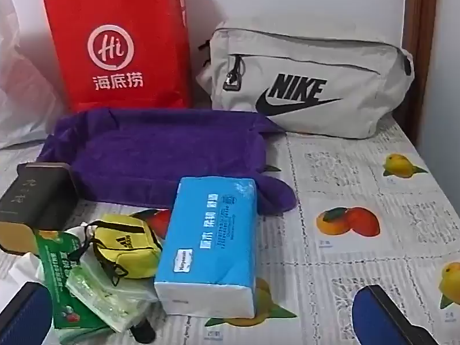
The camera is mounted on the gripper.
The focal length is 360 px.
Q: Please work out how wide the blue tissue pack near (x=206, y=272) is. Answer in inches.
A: 3.5 in
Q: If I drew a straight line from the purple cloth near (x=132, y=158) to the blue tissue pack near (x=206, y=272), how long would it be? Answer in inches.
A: 11.9 in
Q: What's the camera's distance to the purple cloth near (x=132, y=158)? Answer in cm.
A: 55.9 cm
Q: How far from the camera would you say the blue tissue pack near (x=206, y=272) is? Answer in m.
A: 0.307 m
